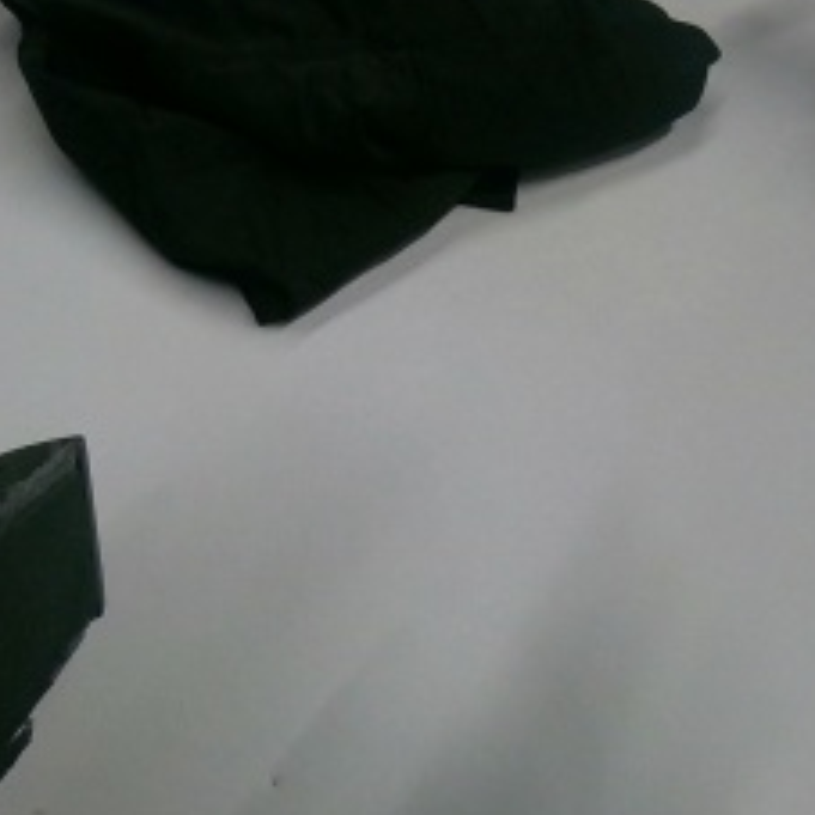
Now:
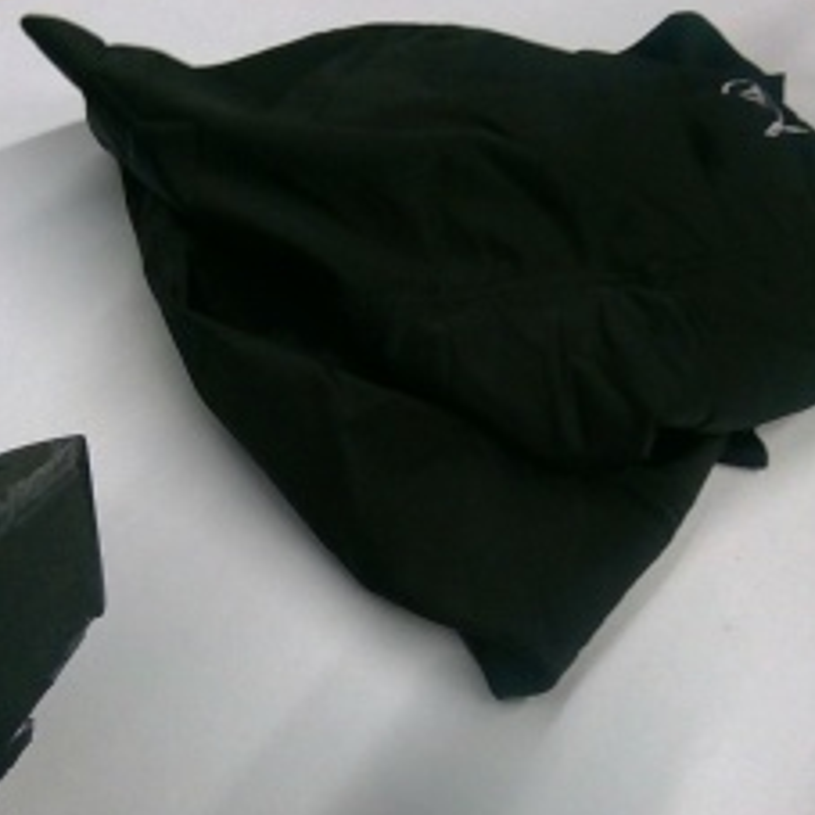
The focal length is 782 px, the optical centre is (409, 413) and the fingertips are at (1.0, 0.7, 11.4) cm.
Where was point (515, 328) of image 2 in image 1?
[277, 70]
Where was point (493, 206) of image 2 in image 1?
out of view
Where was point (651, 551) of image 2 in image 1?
[391, 237]
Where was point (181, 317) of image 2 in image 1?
[38, 81]
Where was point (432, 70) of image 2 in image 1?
out of view
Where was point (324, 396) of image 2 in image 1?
[133, 118]
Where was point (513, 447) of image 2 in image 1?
[275, 152]
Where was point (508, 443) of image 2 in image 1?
[271, 149]
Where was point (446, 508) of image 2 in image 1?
[225, 193]
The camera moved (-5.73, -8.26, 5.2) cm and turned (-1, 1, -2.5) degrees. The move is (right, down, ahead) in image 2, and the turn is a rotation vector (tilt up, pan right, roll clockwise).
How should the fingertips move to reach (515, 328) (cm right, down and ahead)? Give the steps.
Same point in image 1: (277, 70)
Lens distortion: small
Corrected for the turn = (277, 70) rotated by (1, -1, 2.5) degrees = (277, 47)
Parallax in y = 47 - 328 = -281 px
Pixels from centre = 47 - 413 = -366 px
Depth = (focal length * move down - pixels from centre * move ahead) / parallax = (782 * (-8.26) - (-366) * 5.2) / (-281) = (-6459.32 - (-1903.2)) / (-281) = -4556.12 / (-281) = 16.2 cm
Right of the camera = (x - centre x) * depth / focal length = (515 - 409) * 16.2 / 782 = 2.2 cm
Down from the camera = (y - centre y) * depth / focal length = (328 - 413) * 16.2 / 782 = -1.8 cm
From the fingertips = (right, down, depth) - fingertips = (2.2, -1.8, 16.2) - (1.0, 0.7, 11.4) = (1.2, -2.5, 4.8) cm
Is that point where the fingertips would close? no
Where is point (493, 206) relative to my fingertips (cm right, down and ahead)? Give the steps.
Same point in image 1: out of view, so can't triangulate
Estimated depth: about 17.4 cm
Right of the camera = (x - centre x) * depth / focal length = (493 - 409) * 17.4 / 782 = 1.9 cm
Down from the camera = (y - centre y) * depth / focal length = (206 - 413) * 17.4 / 782 = -4.6 cm
From the fingertips = (right, down, depth) - fingertips = (1.9, -4.6, 17.4) - (1.0, 0.7, 11.4) = (0.9, -5.3, 6.0) cm
Is that point where the fingertips would close? no
